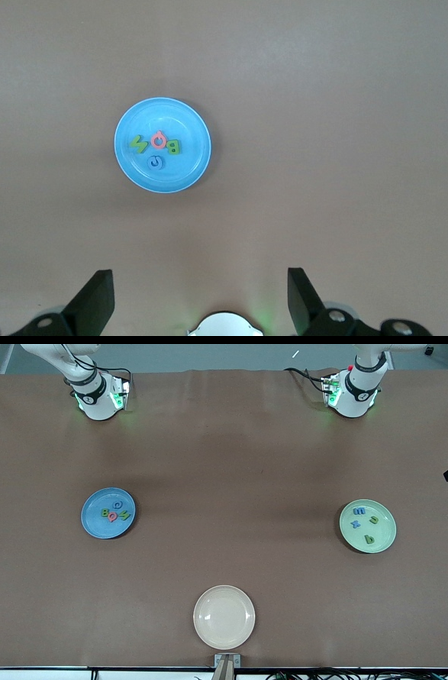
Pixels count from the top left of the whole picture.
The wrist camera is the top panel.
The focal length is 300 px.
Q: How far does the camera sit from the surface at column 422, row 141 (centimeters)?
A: 61.7
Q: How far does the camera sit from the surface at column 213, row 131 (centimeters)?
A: 61.6
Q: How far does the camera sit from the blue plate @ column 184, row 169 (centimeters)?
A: 63.1
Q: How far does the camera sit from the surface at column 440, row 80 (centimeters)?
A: 58.6
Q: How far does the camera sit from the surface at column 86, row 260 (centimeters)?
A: 69.4
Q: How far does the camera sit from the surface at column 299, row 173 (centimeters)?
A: 63.6
